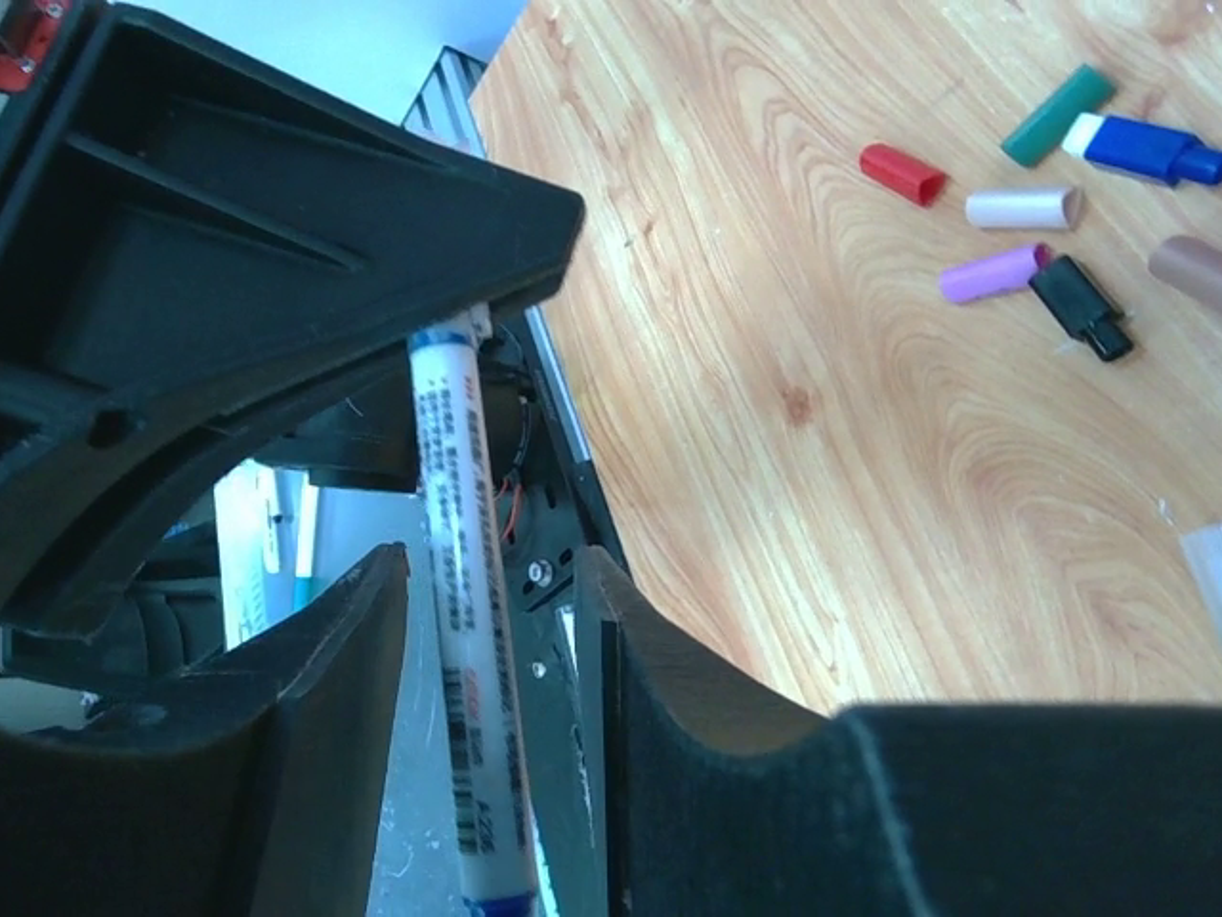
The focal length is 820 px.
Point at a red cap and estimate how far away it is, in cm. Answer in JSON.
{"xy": [915, 180], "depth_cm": 28.3}
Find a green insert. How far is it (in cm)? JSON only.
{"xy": [1085, 90], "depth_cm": 24.2}
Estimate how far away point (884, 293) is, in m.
0.299
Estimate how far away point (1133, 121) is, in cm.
23.0
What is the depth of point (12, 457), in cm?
11.3
